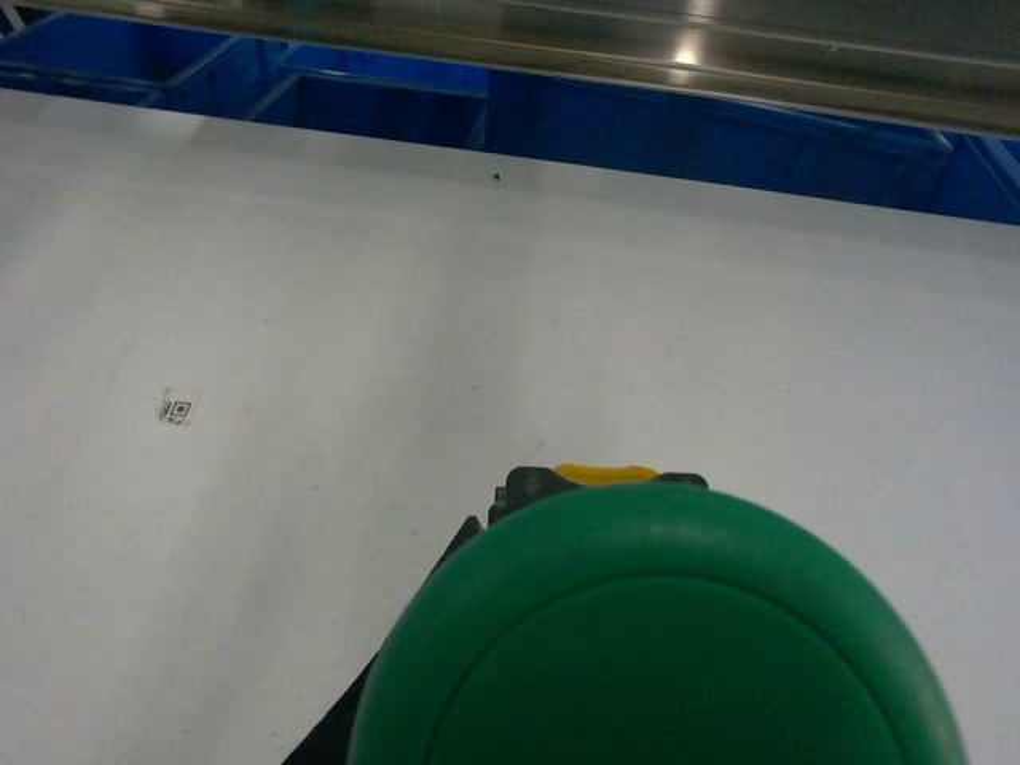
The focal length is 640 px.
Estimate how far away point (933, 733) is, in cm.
6.1
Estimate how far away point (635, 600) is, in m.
0.063
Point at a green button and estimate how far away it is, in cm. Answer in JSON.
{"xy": [654, 638], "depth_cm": 6.3}
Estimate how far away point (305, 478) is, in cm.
28.0
